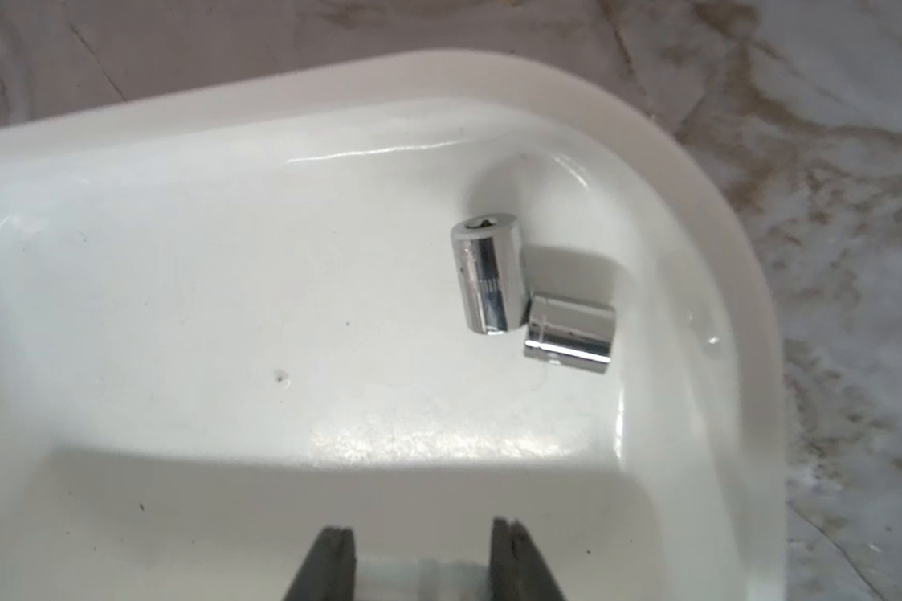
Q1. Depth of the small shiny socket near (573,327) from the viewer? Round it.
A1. About 13 centimeters.

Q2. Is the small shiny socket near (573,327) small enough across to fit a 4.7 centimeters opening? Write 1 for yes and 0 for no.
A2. 1

